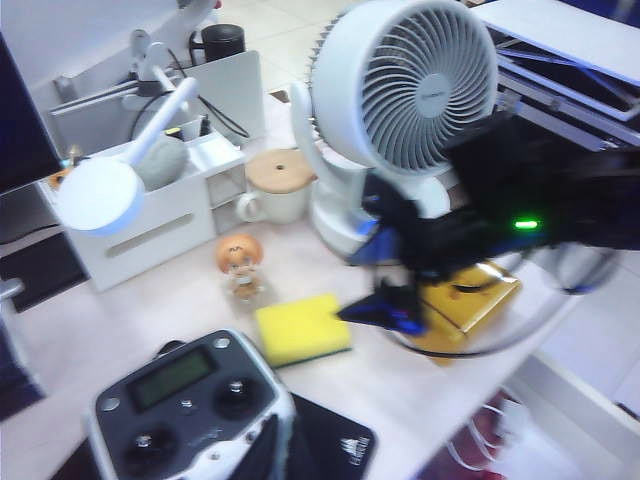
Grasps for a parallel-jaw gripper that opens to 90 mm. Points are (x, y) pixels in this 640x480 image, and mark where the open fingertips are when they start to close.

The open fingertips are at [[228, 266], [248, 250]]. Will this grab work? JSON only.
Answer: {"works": false, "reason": "too_narrow"}

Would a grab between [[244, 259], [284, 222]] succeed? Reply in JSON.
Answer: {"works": false, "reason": "finger_hits_object"}

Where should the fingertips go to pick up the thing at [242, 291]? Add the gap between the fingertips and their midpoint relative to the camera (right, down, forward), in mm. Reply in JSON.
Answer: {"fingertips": [[206, 260], [272, 260]], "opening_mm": 80, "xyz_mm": [-109, 23, 556]}

